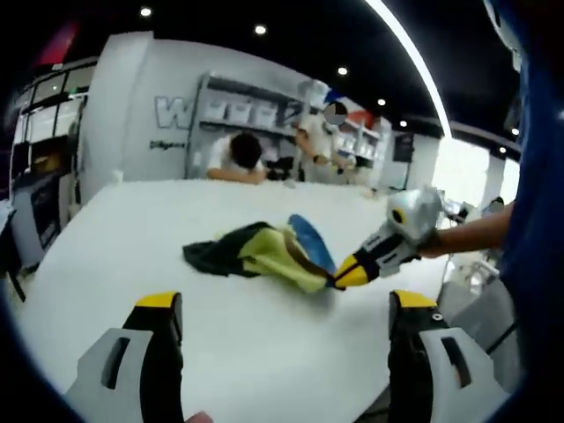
Q: Is pixel (404, 73) nearer the camera than pixel (410, 137) is?
A: no
Q: What's nearer the camera in this picture, pixel (301, 200) or pixel (322, 281)?
A: pixel (322, 281)
Q: Can you tell how far pixel (197, 167) is from the camera?
A: 1.96 metres
Q: Guess how far pixel (173, 104) is from the lens.
A: 2.03 metres
Q: Camera-to-pixel (316, 122) range?
A: 1.70 metres
Q: Pixel (316, 122) to pixel (322, 281), how far?
A: 1.75 metres
